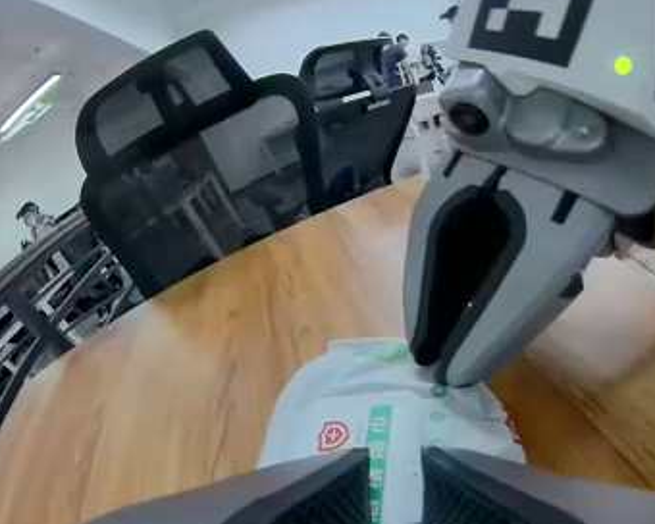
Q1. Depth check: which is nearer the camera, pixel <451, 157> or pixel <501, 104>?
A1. pixel <501, 104>

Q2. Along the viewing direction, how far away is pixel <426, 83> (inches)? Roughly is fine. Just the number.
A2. 93

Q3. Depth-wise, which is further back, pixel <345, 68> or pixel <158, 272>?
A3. pixel <345, 68>

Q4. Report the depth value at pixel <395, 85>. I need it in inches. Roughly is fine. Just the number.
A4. 36

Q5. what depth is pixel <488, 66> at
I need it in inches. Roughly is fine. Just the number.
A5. 4

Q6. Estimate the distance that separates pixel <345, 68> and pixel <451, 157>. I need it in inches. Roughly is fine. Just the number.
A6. 34

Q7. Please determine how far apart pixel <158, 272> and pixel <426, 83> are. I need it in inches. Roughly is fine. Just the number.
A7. 105

